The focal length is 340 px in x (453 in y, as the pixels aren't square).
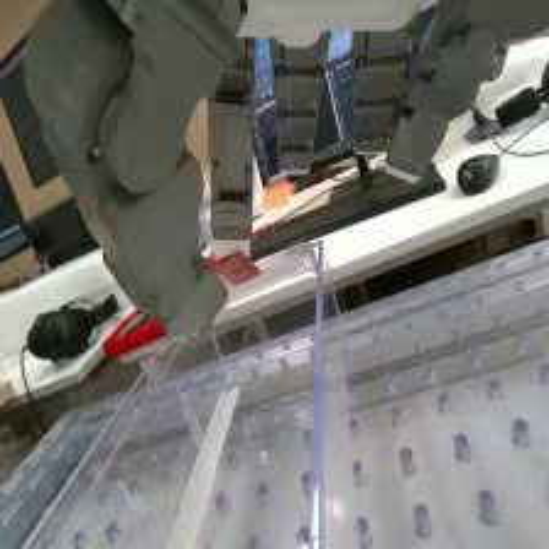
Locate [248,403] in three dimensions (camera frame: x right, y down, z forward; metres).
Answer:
(-0.021, 0.070, 0.242)

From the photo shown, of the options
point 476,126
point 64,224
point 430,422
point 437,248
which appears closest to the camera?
point 430,422

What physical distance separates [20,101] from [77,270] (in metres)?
0.613

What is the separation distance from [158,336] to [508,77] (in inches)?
37.86

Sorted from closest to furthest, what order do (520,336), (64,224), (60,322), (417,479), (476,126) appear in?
(417,479), (520,336), (60,322), (476,126), (64,224)

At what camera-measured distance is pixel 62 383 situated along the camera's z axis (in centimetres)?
70.2

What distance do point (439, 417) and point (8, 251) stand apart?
1.534 m

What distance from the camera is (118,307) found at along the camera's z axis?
0.918 meters

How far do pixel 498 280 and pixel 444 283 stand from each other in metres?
0.037

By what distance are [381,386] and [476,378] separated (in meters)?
0.052

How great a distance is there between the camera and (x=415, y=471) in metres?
0.153

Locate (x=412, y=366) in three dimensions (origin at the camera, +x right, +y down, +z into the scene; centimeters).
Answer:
(8.4, 4.4, 20.9)

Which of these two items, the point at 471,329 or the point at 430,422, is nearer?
the point at 430,422

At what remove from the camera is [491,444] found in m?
0.149

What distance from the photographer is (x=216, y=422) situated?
0.233 m

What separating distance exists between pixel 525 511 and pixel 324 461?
0.288 ft

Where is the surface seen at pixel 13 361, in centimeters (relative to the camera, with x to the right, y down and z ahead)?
(-74.8, 18.8, 94.1)

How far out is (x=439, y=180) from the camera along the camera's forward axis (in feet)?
2.176

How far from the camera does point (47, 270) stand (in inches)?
42.78

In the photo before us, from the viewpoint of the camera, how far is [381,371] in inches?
8.52

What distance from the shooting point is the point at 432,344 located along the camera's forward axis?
21.8 cm

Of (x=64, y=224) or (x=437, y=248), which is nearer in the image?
(x=437, y=248)
